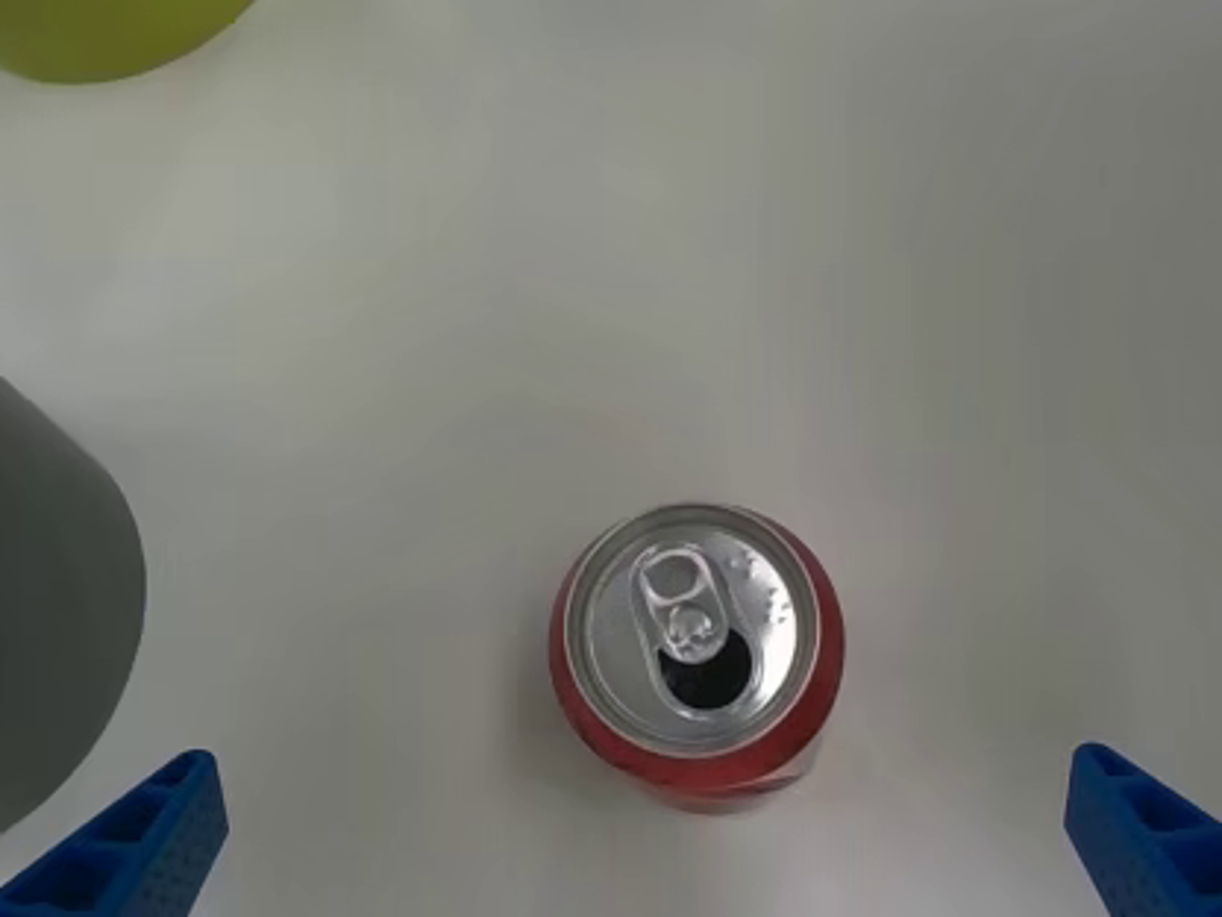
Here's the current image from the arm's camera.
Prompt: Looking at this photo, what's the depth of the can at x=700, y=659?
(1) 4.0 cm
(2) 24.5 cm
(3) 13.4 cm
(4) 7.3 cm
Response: (2)

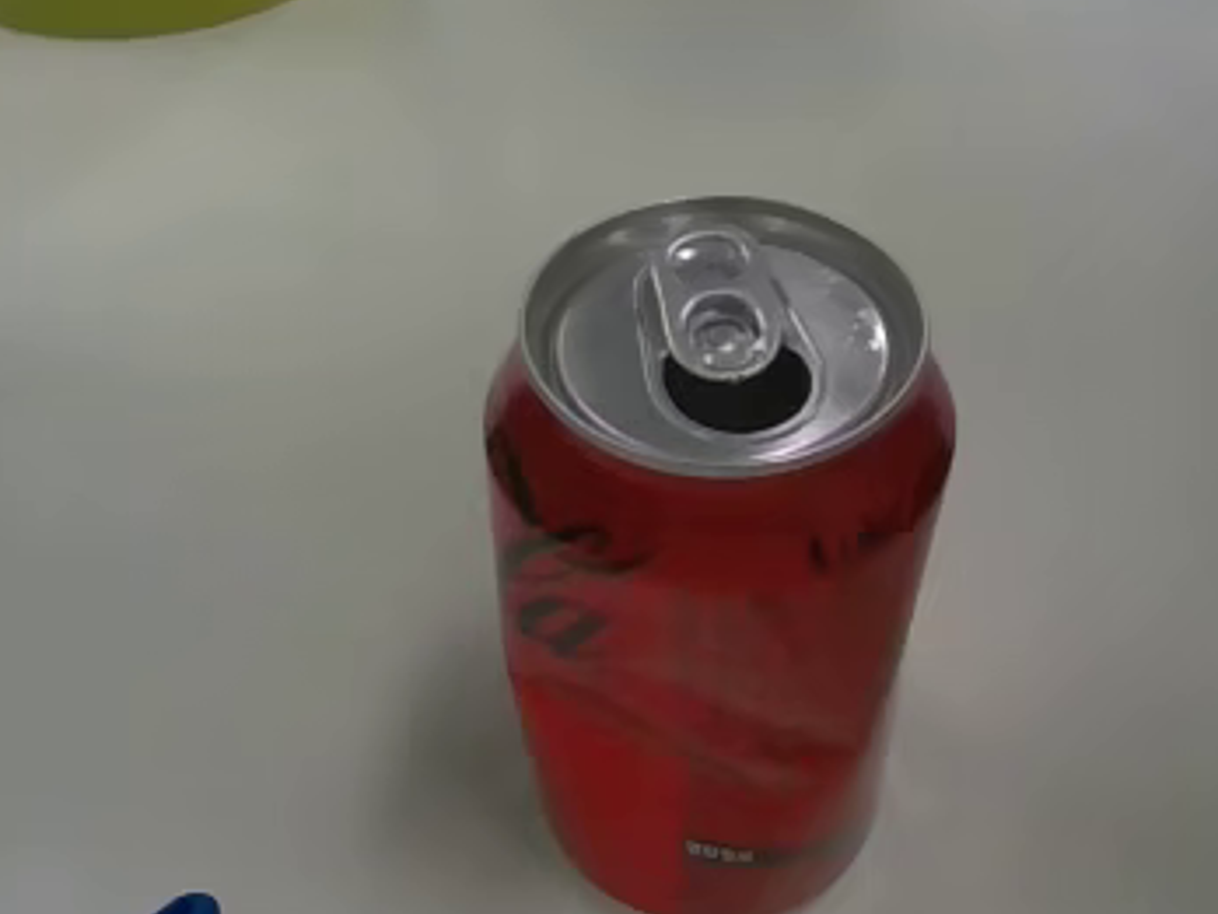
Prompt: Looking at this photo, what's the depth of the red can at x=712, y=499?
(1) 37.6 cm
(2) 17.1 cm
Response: (2)

